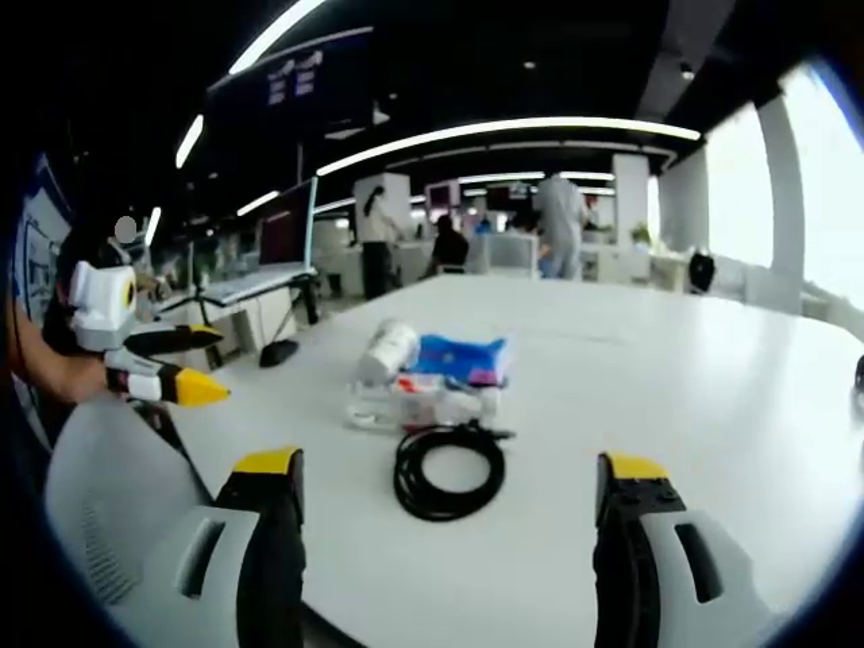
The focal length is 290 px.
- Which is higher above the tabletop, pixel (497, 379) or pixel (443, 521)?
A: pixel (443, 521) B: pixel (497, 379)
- B
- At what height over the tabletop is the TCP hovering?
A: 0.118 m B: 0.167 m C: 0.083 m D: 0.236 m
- A
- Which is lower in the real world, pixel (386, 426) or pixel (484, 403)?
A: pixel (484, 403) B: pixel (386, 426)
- B
